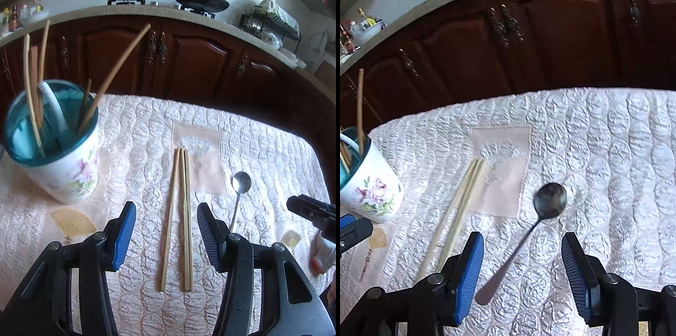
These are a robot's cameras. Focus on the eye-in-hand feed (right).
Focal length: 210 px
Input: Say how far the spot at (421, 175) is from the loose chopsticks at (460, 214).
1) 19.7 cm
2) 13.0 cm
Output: 2) 13.0 cm
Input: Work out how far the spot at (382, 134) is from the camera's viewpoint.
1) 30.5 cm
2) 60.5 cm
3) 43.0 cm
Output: 3) 43.0 cm
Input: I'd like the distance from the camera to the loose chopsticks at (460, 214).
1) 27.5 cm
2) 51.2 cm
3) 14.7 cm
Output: 1) 27.5 cm
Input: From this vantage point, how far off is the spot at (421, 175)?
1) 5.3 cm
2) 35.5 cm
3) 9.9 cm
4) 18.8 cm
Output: 2) 35.5 cm
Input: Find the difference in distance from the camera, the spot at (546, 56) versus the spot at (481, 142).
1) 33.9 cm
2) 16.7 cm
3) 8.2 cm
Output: 1) 33.9 cm
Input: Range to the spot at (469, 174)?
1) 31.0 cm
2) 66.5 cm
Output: 1) 31.0 cm
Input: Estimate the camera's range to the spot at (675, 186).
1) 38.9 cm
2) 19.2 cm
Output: 2) 19.2 cm
